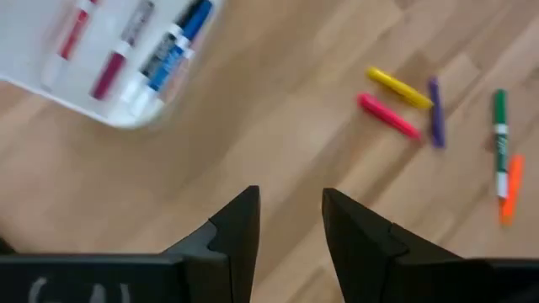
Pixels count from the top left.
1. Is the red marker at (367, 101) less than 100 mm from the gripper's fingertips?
no
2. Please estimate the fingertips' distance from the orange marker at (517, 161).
37.6 cm away.
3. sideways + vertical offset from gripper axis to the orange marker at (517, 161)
Go 29.8 cm to the right and 6.8 cm down.
